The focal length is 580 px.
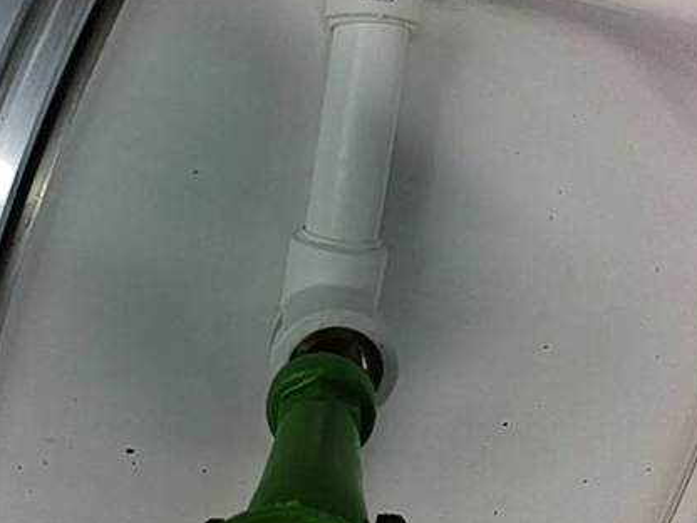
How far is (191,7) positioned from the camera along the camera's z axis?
17.1cm

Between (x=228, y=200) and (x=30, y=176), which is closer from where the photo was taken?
(x=30, y=176)

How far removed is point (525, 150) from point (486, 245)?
4.7 centimetres

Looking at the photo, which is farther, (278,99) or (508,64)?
(508,64)

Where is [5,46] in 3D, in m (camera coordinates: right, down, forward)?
(-0.099, -0.063, 0.139)

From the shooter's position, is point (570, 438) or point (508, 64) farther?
point (570, 438)

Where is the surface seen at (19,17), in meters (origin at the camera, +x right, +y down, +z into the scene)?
(-0.095, -0.071, 0.138)

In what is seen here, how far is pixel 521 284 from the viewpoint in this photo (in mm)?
274

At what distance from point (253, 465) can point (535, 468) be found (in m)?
0.186

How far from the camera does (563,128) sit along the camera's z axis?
0.861ft

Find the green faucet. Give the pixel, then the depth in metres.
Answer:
(315, 458), 0.095 metres

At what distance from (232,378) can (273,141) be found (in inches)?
3.54

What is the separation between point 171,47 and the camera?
172 mm

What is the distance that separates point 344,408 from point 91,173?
11.2 cm

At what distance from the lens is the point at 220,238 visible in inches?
7.77

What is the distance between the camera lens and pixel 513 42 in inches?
9.26

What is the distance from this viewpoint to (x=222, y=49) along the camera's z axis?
0.180 metres

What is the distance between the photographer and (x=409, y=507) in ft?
0.925
